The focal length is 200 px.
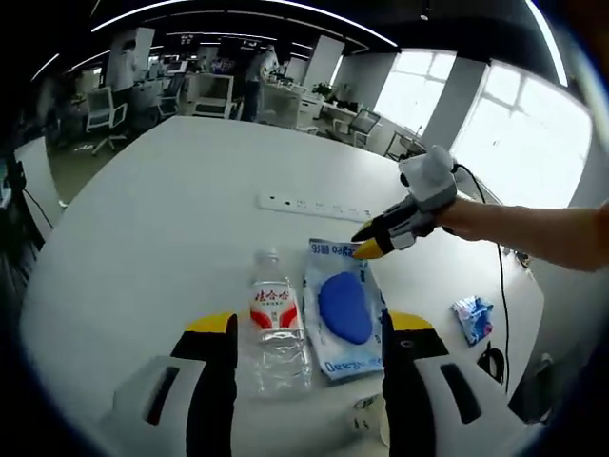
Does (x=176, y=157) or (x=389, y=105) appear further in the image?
(x=389, y=105)

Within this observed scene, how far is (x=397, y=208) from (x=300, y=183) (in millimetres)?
257

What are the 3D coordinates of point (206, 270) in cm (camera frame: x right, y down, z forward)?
(-13.7, 5.7, 23.5)

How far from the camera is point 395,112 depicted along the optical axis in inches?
124.32

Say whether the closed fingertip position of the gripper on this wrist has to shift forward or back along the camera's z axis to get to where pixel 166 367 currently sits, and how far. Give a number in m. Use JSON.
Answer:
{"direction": "back", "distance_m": 0.077}

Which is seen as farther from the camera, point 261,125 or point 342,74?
point 342,74

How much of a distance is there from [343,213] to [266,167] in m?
0.23

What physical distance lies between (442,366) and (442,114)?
3.23 m

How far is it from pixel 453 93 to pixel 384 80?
81.21 inches

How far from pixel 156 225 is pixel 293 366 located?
0.928ft

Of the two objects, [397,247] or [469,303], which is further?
[469,303]

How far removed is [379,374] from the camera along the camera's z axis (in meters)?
0.19

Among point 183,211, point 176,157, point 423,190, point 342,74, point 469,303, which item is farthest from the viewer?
point 342,74

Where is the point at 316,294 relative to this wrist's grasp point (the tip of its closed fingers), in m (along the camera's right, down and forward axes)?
(0.011, 0.038, 0.128)

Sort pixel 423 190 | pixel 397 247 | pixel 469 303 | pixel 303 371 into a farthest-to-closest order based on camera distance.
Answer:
1. pixel 469 303
2. pixel 397 247
3. pixel 423 190
4. pixel 303 371

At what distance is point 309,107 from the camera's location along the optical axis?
2687mm

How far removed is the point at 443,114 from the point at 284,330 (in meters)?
3.21

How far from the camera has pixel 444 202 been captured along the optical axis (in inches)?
8.80

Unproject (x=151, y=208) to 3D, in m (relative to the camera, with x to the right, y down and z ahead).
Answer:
(-0.277, -0.032, 0.271)

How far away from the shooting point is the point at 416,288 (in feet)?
1.07

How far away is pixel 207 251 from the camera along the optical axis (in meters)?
0.26

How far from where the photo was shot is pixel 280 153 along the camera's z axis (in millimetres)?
585

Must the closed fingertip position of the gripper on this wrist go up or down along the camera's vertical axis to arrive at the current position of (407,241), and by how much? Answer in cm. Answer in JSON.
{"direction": "up", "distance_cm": 3.0}

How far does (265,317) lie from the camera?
166 mm

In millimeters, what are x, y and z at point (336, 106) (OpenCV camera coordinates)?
(429, -1969, 2831)

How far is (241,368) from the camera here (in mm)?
161

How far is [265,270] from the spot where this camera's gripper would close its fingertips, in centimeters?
10.3
